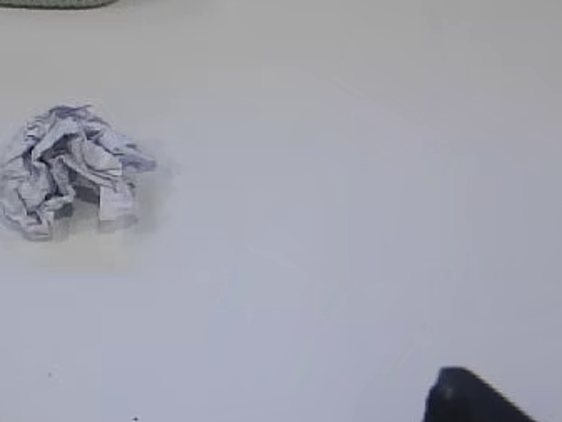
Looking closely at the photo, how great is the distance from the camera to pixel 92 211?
41.6 cm

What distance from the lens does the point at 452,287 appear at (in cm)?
40.7

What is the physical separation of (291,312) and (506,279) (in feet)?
0.36

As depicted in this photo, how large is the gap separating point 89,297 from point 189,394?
0.07 metres

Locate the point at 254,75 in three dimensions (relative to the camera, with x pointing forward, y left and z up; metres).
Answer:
(0.491, 0.016, 0.081)

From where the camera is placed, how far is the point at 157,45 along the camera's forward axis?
1.647 feet

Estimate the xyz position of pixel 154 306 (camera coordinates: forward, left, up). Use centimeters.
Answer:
(38.3, 6.0, -4.5)

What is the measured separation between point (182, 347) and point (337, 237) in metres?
0.10

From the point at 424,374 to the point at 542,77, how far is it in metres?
0.23

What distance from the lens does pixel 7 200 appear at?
38.8 centimetres

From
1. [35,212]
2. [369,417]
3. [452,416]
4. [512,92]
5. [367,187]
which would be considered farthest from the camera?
[512,92]

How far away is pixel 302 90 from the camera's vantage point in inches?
19.15

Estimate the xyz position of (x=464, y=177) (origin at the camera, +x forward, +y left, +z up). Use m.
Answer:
(0.454, -0.099, 0.018)

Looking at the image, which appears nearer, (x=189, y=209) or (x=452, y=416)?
(x=452, y=416)

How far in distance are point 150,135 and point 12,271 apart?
0.11 metres

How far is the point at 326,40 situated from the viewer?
51.8cm

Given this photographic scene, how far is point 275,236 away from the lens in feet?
1.37

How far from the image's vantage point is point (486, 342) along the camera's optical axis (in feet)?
1.28

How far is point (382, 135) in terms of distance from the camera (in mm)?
469

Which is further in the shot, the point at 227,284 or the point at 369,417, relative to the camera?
the point at 227,284

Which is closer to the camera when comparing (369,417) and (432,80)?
(369,417)

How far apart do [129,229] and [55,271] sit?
0.04 meters

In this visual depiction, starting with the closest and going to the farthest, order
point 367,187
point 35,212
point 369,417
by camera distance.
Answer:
point 369,417, point 35,212, point 367,187
